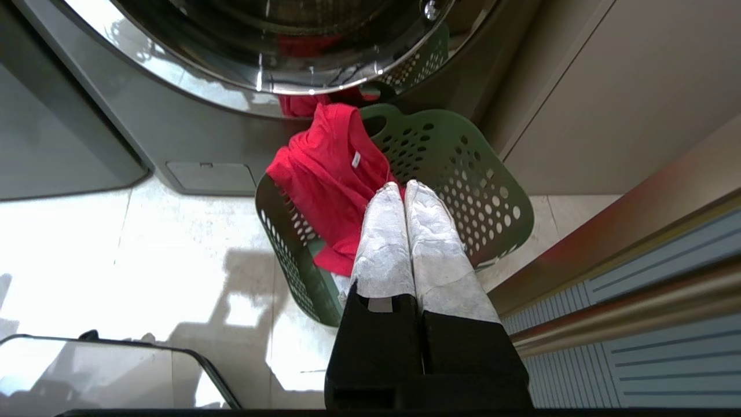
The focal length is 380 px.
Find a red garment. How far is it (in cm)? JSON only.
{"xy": [330, 189], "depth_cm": 62.0}
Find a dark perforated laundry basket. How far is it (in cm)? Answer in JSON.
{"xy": [433, 145], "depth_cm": 71.4}
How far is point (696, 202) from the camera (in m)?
0.25
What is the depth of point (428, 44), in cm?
52.2
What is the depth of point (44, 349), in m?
0.49
